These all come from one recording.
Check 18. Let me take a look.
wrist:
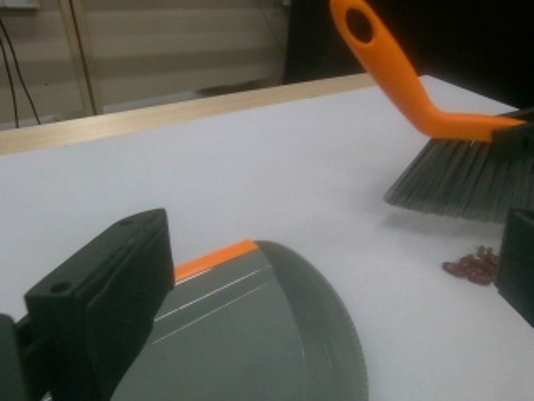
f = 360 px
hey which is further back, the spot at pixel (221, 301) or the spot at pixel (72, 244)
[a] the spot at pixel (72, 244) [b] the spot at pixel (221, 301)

a

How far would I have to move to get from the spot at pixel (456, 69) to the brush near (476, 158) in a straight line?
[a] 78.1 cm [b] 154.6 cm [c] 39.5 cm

a

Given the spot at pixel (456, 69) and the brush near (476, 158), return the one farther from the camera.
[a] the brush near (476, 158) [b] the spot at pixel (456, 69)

b

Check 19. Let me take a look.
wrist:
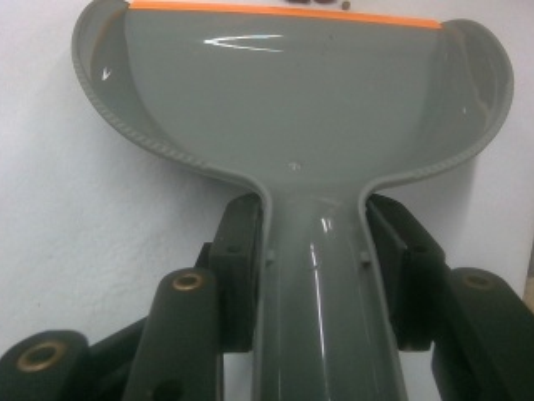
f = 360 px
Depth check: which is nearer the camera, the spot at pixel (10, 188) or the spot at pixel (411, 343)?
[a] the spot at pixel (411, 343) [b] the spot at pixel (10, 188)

a

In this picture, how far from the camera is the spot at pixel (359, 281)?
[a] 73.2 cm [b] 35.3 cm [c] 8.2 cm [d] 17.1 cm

c

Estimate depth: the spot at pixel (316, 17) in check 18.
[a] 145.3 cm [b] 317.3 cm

a

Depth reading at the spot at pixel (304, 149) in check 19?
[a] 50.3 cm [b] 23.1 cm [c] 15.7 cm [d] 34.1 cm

c

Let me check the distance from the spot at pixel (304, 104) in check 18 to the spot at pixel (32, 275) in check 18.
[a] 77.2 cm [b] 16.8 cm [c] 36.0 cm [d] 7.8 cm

c

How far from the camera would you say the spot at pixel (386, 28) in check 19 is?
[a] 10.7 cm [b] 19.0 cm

b

